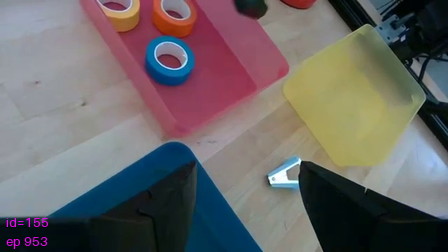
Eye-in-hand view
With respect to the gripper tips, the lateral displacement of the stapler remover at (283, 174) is 68 mm right.
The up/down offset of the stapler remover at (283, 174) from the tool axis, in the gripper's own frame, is 109 mm down.
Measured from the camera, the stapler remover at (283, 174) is 308 mm away.
